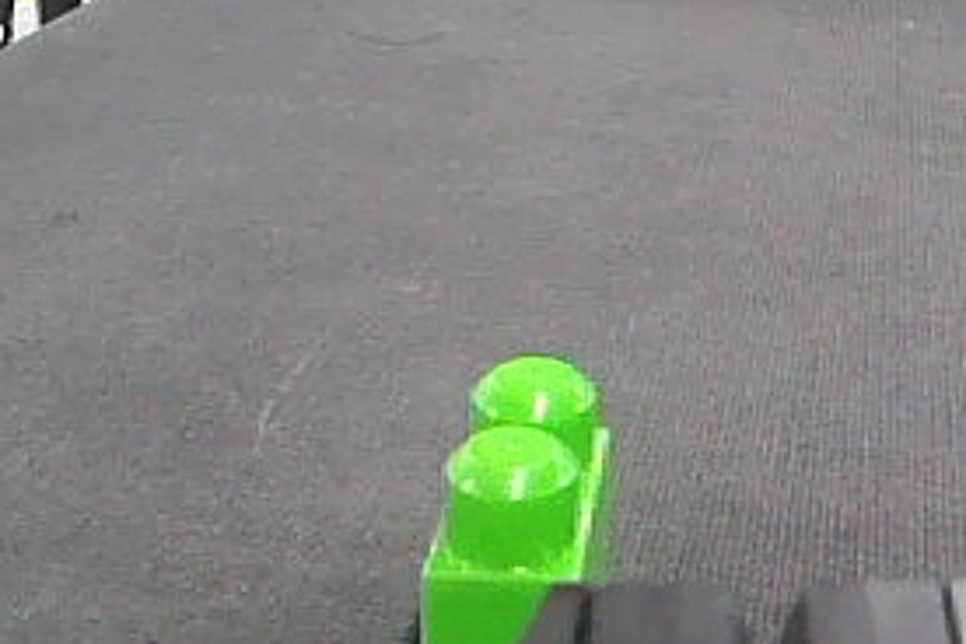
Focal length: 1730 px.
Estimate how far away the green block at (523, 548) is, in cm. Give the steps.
Physical size ≈ 3.4 cm
Edge pixels: (440, 535), (599, 561)
Size in the image = √((599 − 440)² + (561 − 535)²) = 161 px
Distance from the camera = focal length × physical size / size in the image = 1730 × 3.4 / 161 = 36.5 cm
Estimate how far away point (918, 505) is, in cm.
43.8
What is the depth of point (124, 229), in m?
0.58
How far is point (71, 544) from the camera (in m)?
0.40
